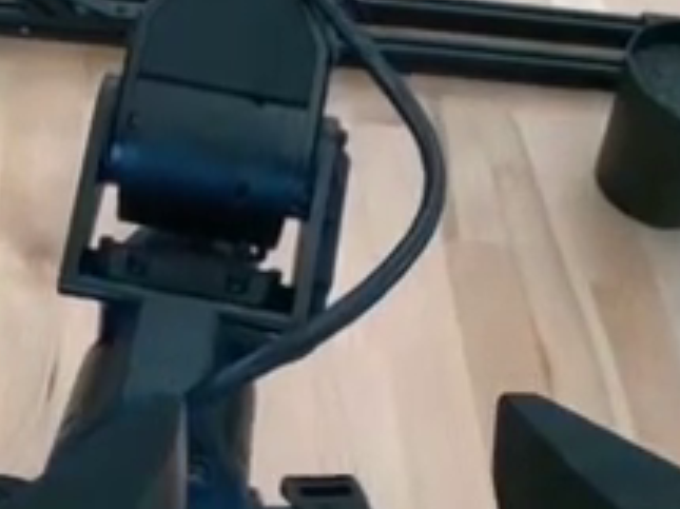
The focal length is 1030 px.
What is the Euclidean distance between the spot at column 627, row 289 and the spot at column 678, row 83 (m)? 0.137 meters
Now find how far the spot at column 333, row 235 is from the spot at column 336, row 191. I need it in m. 0.014 meters
how far is the spot at column 646, row 235 from the spot at column 441, row 20 in real life
I need it in m. 0.235 meters
the depth at the spot at column 333, row 235 (m)? 0.327 meters
Tell me: the spot at column 336, row 191 or the spot at column 646, row 235, which is nearer the camera? The spot at column 336, row 191
What's the camera depth reading for the spot at column 678, row 83 (m)? 0.690 meters
Compute the depth of the spot at column 627, row 289 in camera coordinates. I need it in m. 0.686 meters
